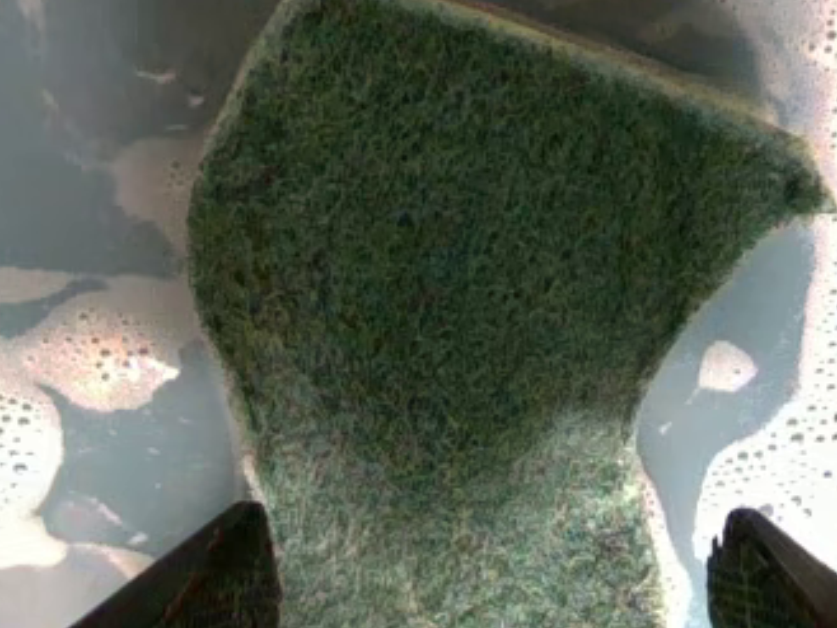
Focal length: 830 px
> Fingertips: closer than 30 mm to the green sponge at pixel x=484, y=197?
no
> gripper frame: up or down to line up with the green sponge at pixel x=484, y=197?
up
